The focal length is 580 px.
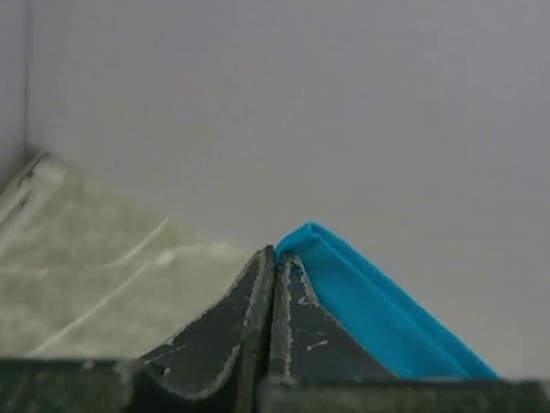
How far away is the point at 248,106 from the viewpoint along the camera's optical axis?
48.5 cm

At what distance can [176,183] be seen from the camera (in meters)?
0.595

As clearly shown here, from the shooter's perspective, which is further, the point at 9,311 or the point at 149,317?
the point at 149,317

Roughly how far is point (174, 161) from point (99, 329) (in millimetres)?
173

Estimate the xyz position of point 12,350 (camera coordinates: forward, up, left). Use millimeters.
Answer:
(507, -124, 226)

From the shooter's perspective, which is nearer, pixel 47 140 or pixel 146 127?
pixel 146 127

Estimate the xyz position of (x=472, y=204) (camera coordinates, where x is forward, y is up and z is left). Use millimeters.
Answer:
(475, 2, -166)

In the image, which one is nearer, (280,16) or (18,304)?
(280,16)

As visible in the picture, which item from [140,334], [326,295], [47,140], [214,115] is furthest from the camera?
[47,140]

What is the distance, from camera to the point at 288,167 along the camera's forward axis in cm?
52.0

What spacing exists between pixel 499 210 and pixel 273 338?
0.422 meters

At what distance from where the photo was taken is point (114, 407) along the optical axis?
35 mm

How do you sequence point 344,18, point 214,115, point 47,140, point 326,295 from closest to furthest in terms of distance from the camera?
point 326,295
point 344,18
point 214,115
point 47,140

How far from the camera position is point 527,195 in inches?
17.68

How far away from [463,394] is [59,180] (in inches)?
24.78

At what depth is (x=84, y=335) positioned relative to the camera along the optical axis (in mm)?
532

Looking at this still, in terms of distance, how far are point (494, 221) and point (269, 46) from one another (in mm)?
237

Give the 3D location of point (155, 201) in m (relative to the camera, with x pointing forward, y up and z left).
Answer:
(0.628, 0.006, 0.128)

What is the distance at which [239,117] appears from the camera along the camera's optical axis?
1.634ft

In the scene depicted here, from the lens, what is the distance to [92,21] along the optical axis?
478 millimetres

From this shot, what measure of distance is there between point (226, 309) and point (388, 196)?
414mm

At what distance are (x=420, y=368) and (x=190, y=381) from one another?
0.106 meters

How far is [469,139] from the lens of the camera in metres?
0.430
